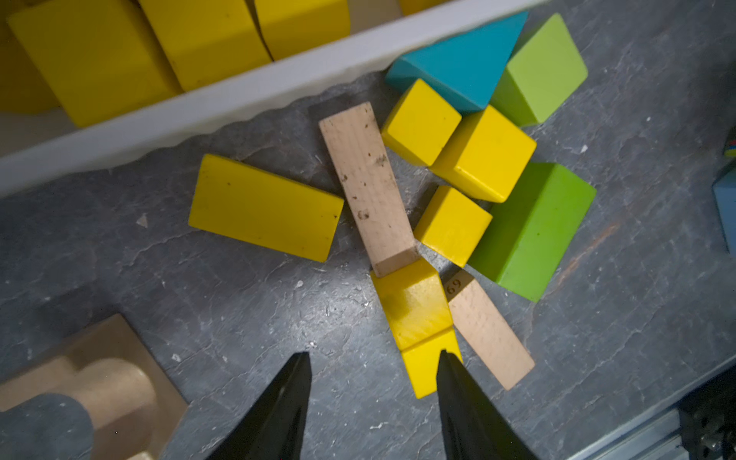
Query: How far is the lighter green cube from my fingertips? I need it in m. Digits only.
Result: 0.133
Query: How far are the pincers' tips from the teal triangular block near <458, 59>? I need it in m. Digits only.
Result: 0.116
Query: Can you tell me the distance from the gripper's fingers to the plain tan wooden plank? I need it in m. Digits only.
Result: 0.085
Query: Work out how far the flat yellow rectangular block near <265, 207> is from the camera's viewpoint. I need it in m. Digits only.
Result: 0.112
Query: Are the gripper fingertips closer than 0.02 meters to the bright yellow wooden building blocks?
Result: no
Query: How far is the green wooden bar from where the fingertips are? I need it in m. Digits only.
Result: 0.095
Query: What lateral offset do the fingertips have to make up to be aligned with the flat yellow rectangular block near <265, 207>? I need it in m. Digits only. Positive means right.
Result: -0.046
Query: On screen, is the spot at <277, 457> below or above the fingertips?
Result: below
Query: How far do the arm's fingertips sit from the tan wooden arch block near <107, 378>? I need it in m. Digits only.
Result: 0.124
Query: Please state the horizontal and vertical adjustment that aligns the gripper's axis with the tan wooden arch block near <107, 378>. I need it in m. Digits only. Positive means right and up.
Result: [-0.121, -0.024]
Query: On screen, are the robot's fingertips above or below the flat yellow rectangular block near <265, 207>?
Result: below
